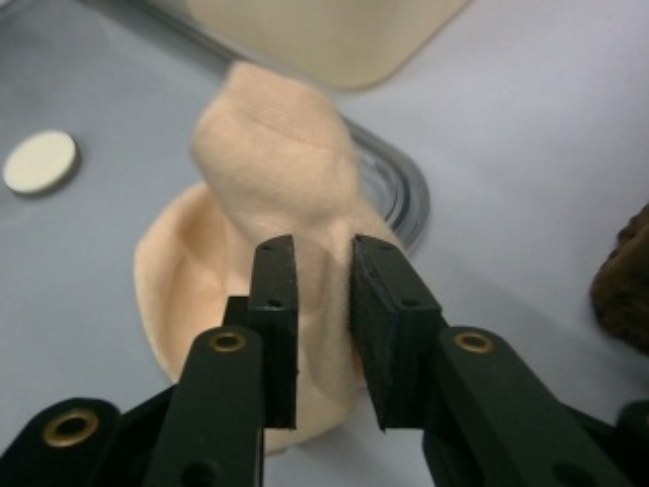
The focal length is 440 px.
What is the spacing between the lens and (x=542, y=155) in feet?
0.559

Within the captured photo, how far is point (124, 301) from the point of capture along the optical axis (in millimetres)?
154

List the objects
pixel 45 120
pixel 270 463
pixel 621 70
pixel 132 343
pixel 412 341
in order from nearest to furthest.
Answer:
pixel 412 341 < pixel 270 463 < pixel 132 343 < pixel 621 70 < pixel 45 120

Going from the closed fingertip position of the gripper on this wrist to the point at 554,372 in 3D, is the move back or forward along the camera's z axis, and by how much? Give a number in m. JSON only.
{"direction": "forward", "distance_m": 0.019}

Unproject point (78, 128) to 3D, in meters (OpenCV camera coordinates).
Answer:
(-0.120, -0.056, 0.203)

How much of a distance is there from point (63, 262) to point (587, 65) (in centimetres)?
22.7

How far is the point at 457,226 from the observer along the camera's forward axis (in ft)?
0.519

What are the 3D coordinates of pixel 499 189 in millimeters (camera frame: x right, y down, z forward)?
(63, -19, 164)

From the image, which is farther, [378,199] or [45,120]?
[45,120]

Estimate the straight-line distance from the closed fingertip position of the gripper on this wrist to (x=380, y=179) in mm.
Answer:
68

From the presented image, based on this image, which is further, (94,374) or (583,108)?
(583,108)

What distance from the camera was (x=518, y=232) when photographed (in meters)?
0.155

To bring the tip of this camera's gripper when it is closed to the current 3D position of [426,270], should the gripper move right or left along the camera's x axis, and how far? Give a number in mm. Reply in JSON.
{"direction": "right", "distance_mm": 35}

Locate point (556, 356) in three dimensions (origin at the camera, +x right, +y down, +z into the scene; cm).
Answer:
(6.7, 3.3, 13.4)

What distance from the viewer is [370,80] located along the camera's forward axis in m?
0.193

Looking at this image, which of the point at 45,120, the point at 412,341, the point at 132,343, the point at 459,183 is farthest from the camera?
the point at 45,120

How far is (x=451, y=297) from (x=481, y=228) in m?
0.029

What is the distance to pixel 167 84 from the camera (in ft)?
0.698

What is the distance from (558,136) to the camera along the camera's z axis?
17.4 centimetres

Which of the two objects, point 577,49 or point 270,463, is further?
point 577,49

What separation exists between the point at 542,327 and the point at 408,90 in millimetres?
111

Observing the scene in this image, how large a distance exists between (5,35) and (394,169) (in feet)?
0.849

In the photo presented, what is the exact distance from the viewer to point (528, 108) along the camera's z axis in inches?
7.17

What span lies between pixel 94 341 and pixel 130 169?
78mm

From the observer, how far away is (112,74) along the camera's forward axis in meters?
0.222

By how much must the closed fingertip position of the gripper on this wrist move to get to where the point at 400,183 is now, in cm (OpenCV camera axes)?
(2.9, -2.9, 5.3)

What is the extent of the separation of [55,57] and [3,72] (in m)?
0.032
